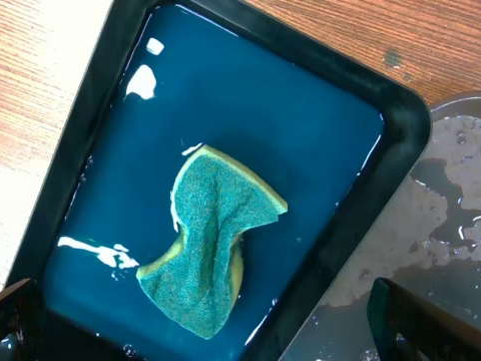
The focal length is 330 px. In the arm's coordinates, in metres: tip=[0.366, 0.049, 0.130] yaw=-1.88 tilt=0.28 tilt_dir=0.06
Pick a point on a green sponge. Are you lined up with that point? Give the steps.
Green sponge: pixel (224, 202)
Where the gripper would land: (224, 203)
Offset right in the picture ≈ 0.000 m
Offset up in the picture ≈ 0.001 m
Picture right, in the arm's axes = (cos(yaw), sin(yaw)) = (cos(-1.88), sin(-1.88)) = (-0.304, -0.953)
Picture up, in the arm's axes = (-sin(yaw), cos(yaw)) = (0.953, -0.304)
Move = offset right × picture right + offset up × picture up = 0.000 × (-0.304, -0.953) + 0.001 × (0.953, -0.304) = (0.001, 0.000) m
Goal = tip + move = (0.366, 0.049) + (0.001, 0.000) = (0.367, 0.049) m
Length of the move = √(0.001² + 0.000²) = 0.001 m
Lined up (within 0.02 m)? 0.001 < 0.02, so yes
